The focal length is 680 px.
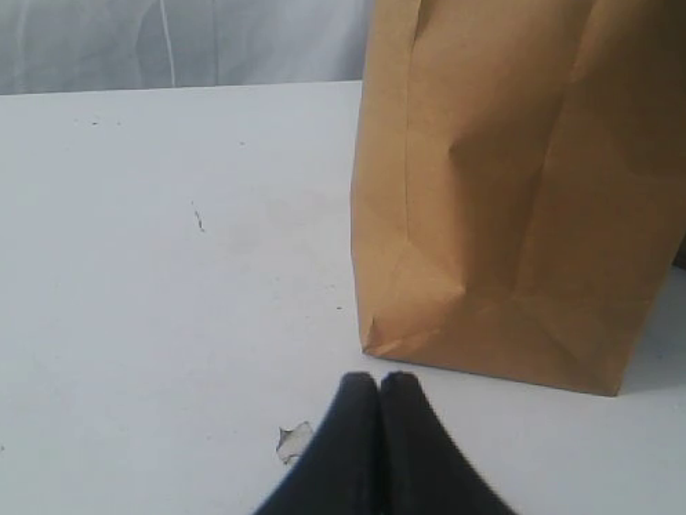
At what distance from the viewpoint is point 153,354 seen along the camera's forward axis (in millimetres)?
378

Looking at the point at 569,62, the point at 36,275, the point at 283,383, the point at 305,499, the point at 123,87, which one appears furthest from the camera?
the point at 123,87

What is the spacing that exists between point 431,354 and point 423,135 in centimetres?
12.7

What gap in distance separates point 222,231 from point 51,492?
224mm

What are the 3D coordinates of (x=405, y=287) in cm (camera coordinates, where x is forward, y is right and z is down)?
(35.2, 3.2, 1.6)

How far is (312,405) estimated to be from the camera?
35.4 cm

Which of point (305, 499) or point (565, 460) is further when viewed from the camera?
point (565, 460)

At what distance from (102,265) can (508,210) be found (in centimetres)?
27.0

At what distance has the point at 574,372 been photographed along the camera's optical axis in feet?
1.201

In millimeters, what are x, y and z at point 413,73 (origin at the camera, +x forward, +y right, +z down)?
(294, 31, -80)

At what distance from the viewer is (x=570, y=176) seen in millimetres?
292

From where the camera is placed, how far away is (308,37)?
79.4cm

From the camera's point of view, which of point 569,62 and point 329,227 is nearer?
point 569,62

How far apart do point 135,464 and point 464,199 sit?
192 millimetres

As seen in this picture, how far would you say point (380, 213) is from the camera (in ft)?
1.176

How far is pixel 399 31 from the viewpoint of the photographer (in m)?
0.292

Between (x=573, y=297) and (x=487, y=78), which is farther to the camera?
(x=573, y=297)

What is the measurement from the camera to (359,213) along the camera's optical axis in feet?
1.267

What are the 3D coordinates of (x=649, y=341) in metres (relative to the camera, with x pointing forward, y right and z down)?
(0.418, 0.190, 0.052)

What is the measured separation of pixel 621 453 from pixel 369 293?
15.2 cm

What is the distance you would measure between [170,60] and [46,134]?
0.710ft

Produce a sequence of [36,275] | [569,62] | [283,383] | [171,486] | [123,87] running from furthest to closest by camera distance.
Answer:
[123,87]
[36,275]
[283,383]
[171,486]
[569,62]

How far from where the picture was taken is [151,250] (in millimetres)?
462
